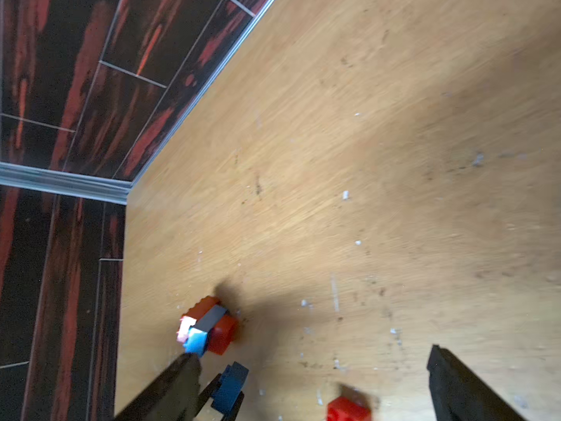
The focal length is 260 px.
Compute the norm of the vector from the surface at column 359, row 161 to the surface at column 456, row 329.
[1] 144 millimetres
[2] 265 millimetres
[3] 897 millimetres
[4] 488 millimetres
1
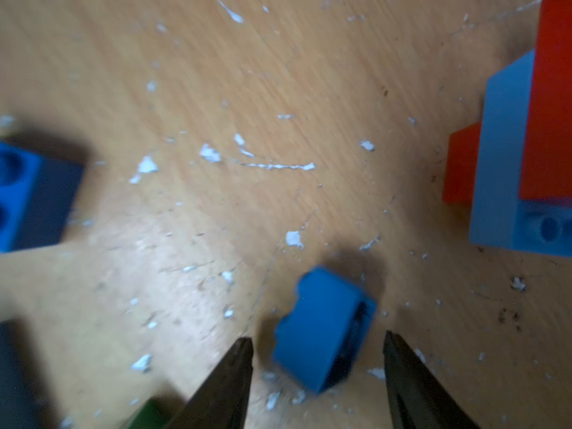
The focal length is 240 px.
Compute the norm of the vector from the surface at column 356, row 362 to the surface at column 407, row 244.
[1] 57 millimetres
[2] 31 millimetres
1
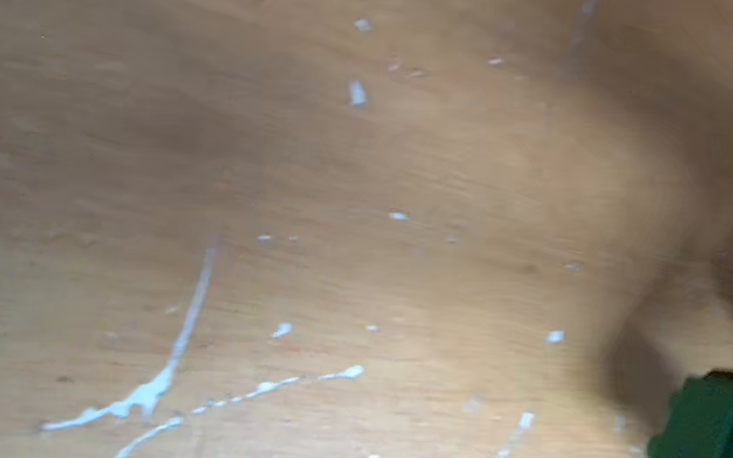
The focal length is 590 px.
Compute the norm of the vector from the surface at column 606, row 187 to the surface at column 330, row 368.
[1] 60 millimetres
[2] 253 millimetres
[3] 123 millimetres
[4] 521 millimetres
3
